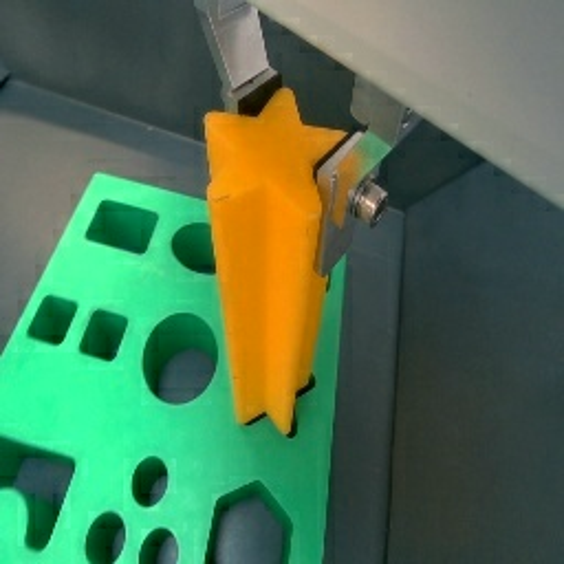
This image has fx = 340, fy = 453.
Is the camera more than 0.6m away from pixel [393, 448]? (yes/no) No
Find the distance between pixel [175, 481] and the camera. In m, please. 0.212m
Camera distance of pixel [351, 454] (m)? 0.276m
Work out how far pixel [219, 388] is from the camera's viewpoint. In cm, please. 23.8cm
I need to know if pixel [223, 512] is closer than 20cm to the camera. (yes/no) No
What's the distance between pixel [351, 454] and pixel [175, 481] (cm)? 14.0cm
